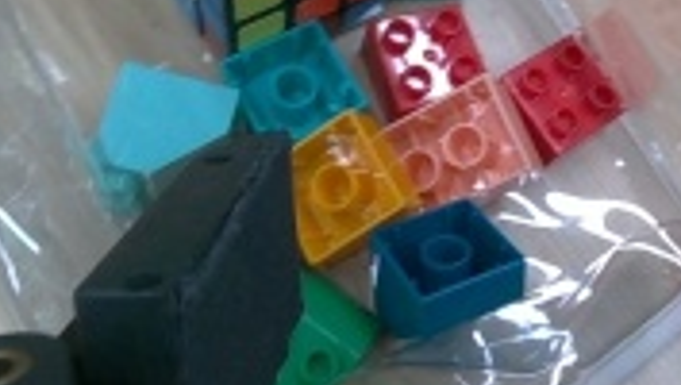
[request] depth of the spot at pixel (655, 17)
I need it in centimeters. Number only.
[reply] 29.6
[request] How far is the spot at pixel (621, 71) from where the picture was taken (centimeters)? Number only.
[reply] 28.7
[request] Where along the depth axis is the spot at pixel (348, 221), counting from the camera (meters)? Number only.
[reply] 0.236
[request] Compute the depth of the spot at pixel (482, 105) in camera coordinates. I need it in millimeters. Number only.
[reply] 245
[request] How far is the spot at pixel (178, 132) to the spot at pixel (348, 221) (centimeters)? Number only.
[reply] 5.0
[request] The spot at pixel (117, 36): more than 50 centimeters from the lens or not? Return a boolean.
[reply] False
